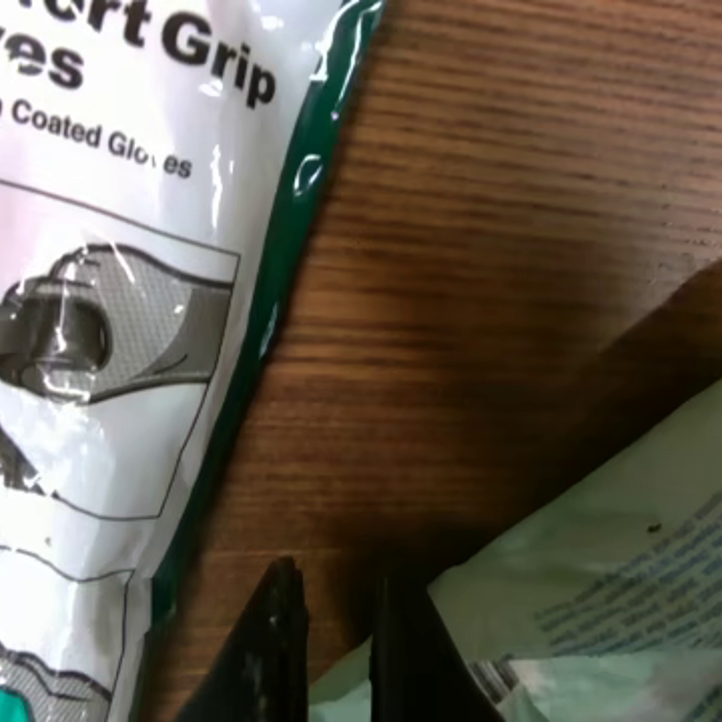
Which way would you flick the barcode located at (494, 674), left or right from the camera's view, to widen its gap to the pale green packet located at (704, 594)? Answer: Left
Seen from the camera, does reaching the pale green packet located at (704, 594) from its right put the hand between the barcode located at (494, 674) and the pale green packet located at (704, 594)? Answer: No
